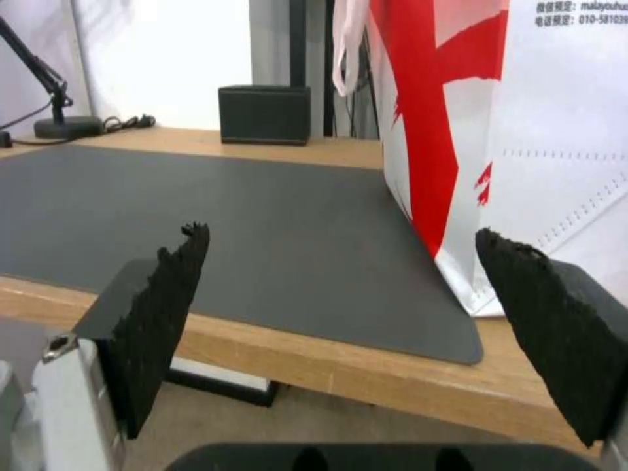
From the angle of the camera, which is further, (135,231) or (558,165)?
(135,231)

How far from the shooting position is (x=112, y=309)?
3.07 inches

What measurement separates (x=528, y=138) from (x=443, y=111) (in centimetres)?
5.6

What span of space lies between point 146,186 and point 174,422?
94.8 centimetres

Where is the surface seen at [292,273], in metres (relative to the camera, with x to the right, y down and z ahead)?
(-0.023, 0.024, 0.303)

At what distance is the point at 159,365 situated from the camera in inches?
3.46

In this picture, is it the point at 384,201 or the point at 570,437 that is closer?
the point at 570,437

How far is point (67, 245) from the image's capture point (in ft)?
1.14

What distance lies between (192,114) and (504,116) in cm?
88.8

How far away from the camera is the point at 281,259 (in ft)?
1.06

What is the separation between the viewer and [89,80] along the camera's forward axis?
0.98m

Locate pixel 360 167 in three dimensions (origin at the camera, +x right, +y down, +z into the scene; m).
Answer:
(0.081, -0.101, 0.604)

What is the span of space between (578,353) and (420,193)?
0.20 meters

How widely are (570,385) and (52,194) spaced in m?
0.60

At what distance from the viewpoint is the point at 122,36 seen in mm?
913

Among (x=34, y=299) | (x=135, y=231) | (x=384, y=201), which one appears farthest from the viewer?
(x=384, y=201)

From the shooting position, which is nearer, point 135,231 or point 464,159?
point 464,159

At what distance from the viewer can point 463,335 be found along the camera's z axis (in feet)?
0.78

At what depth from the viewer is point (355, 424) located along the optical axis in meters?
1.19

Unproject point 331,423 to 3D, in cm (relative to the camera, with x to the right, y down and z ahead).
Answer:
(5.3, 51.1, 118.8)

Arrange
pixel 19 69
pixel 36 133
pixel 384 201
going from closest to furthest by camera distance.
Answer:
pixel 384 201, pixel 36 133, pixel 19 69

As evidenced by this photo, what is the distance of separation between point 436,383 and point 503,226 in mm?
95

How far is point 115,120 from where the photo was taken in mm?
986
